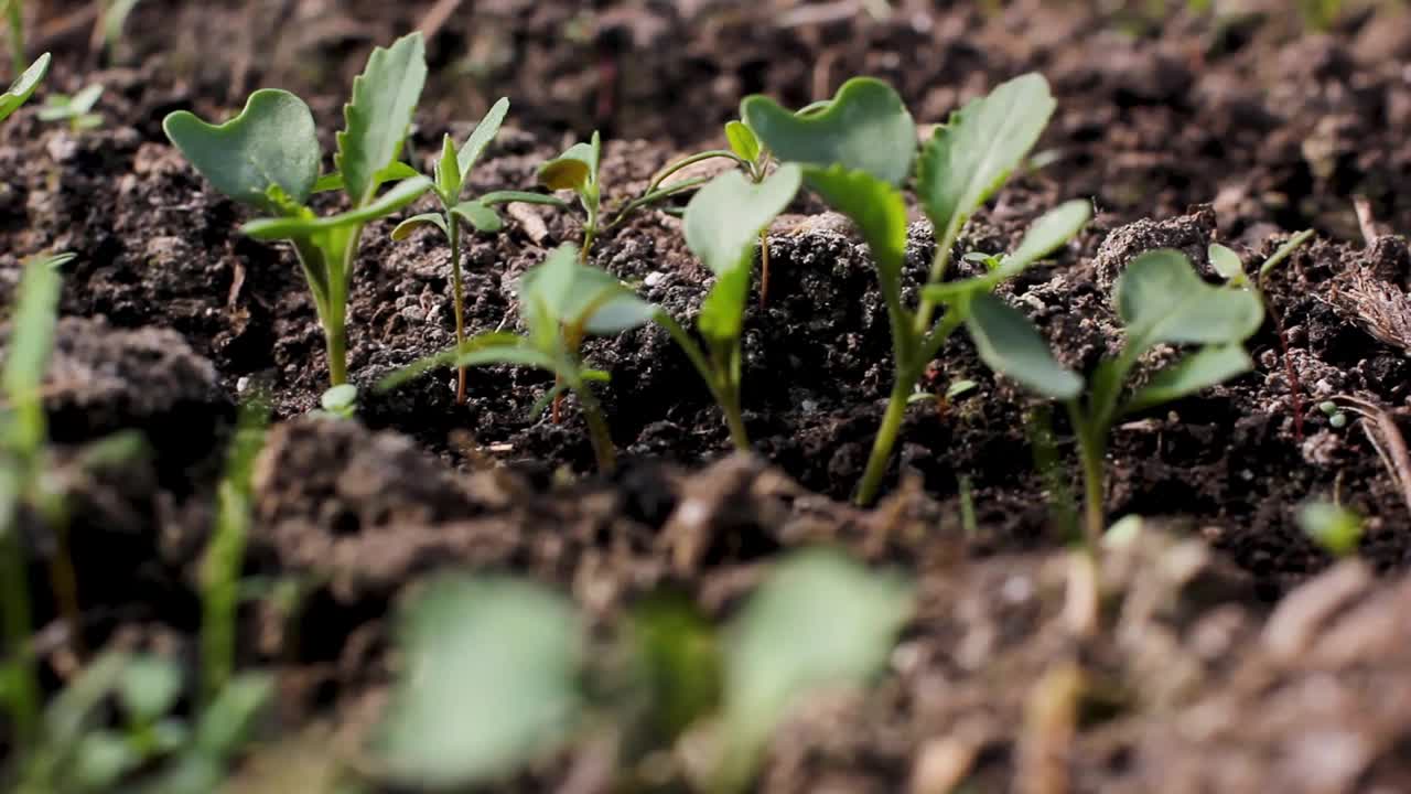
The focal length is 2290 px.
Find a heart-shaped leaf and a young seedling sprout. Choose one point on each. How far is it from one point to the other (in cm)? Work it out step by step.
Heart-shaped leaf: pixel (841, 130), depth ≈ 28.4 cm
Young seedling sprout: pixel (944, 190), depth ≈ 28.7 cm
Gap across the image ≈ 1.5 cm
Depth gap = 28.7 − 28.4 = 0.3 cm
Distance = √(gap across the image² + depth gap²) = √(1.5² + 0.3²) = 1.5 cm
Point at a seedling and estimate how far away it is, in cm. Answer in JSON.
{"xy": [636, 694], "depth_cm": 21.6}
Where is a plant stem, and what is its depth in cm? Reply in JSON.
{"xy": [458, 298], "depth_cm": 32.7}
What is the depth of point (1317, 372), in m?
0.34
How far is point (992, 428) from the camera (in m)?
0.32
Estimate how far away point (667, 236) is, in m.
0.37
